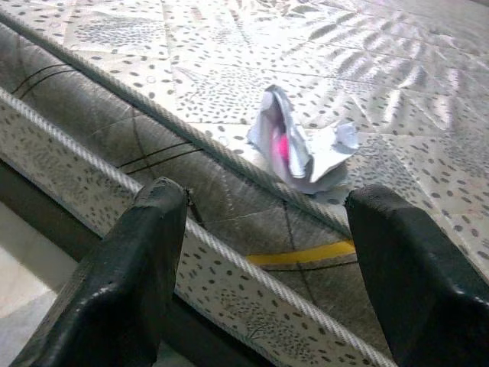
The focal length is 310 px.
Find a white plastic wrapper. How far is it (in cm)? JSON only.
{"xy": [302, 160], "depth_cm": 20.3}
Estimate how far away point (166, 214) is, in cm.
7.8
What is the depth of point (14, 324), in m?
0.478
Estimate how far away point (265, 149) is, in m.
0.209
